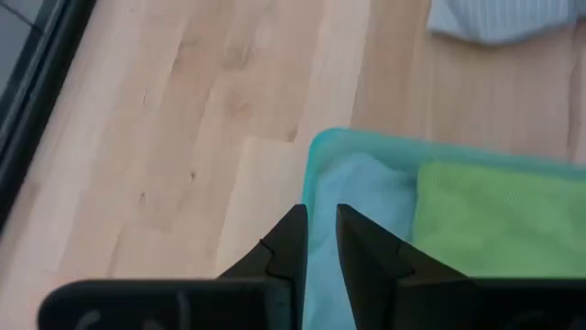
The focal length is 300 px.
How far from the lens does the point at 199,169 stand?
0.277 meters

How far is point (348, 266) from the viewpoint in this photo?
90 millimetres

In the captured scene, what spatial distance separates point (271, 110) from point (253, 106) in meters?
0.018

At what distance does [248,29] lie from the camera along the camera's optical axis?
0.304 meters

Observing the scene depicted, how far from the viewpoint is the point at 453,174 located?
212mm

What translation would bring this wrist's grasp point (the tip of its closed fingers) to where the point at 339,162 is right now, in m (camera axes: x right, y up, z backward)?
(0.025, 0.023, -0.126)

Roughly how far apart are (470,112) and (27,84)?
426mm

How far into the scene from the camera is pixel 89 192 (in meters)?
0.280

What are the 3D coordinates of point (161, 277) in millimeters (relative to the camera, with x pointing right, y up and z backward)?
(-117, -96, -259)

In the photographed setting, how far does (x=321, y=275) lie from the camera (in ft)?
0.726

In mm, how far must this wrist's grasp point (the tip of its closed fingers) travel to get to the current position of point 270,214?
158

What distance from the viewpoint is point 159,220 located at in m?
0.270

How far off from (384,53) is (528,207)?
0.179 metres

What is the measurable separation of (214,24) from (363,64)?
160 mm

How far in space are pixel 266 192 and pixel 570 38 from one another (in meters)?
0.319

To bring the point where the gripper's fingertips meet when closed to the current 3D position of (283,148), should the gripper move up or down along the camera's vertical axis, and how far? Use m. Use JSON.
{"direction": "up", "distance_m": 0.037}

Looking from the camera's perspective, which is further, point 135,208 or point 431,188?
point 135,208

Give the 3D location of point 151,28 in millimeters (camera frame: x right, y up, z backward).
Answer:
(-153, 148, -313)

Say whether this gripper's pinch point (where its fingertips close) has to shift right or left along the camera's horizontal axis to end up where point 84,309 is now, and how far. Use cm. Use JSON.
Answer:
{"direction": "left", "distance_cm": 3.6}

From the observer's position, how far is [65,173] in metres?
0.286

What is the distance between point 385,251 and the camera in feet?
0.229

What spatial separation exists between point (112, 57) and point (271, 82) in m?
0.174

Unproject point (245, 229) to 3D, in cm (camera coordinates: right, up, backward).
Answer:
(-4.4, -5.5, -26.2)
